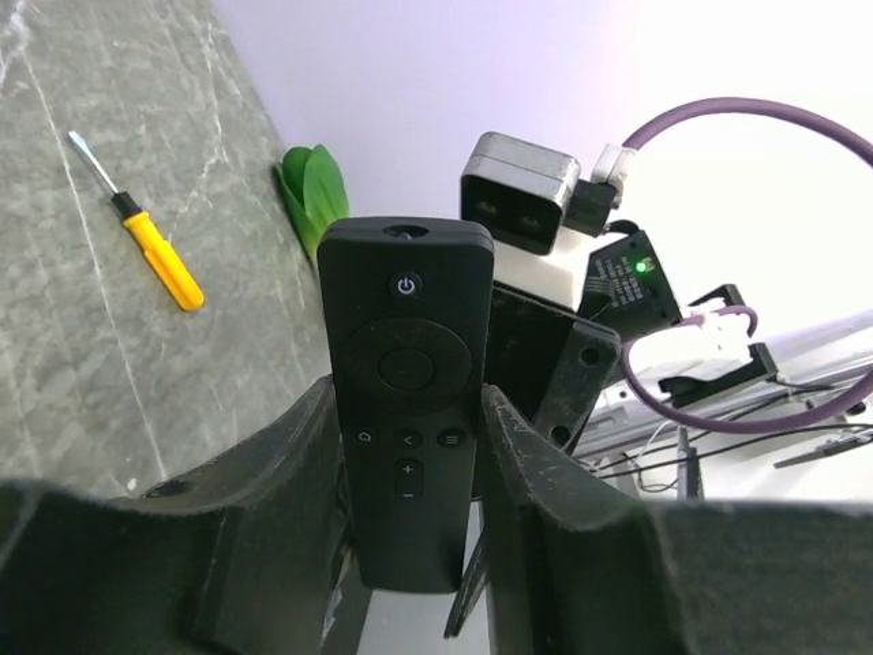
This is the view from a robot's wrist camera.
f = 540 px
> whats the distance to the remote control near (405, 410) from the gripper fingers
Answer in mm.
8
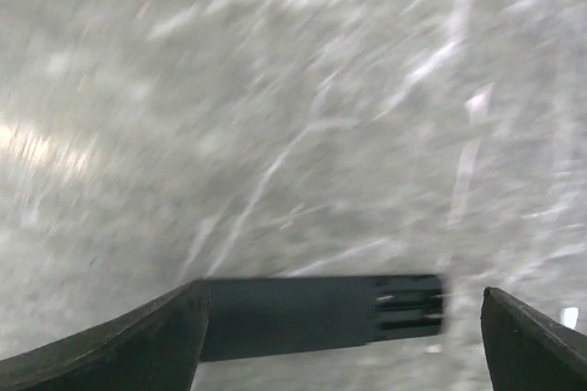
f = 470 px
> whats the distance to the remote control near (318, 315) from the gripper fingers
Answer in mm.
97
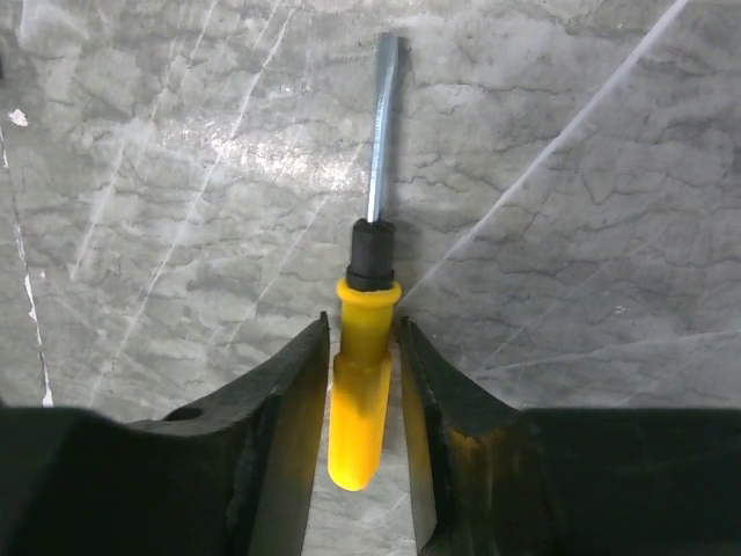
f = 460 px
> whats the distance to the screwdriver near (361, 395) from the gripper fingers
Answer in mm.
20
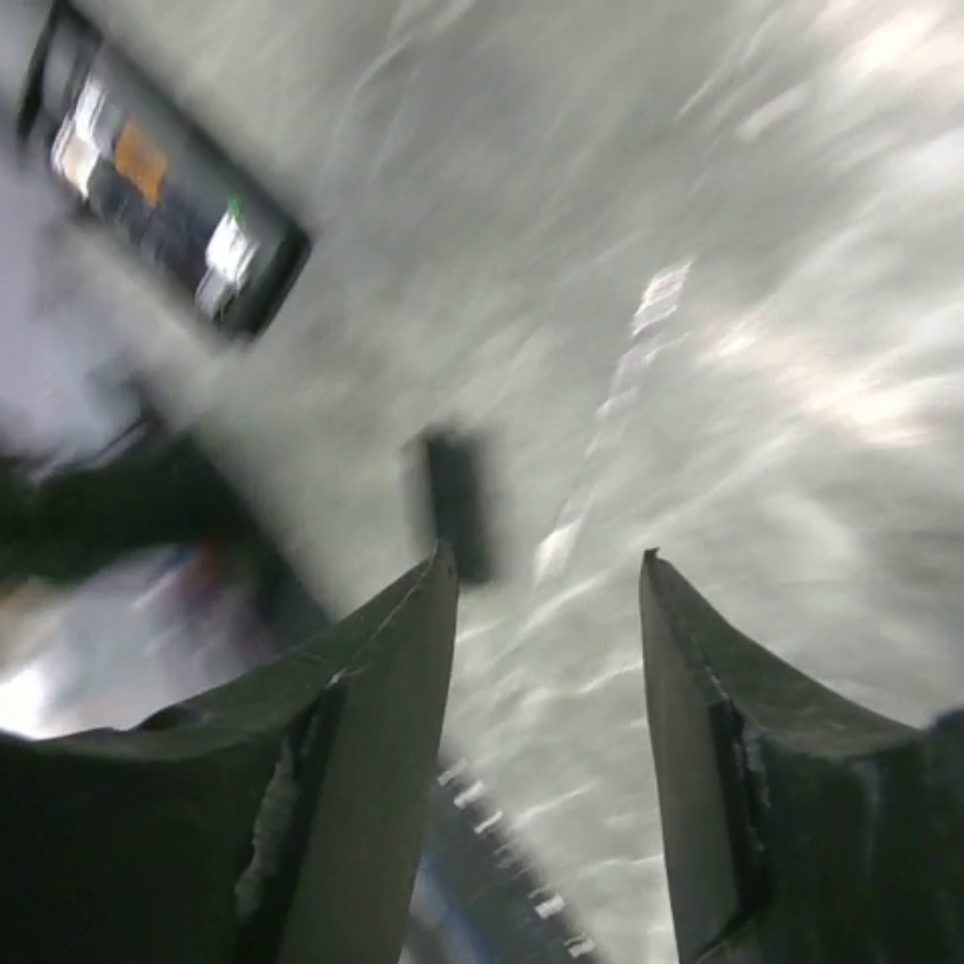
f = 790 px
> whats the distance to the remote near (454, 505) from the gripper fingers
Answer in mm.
139
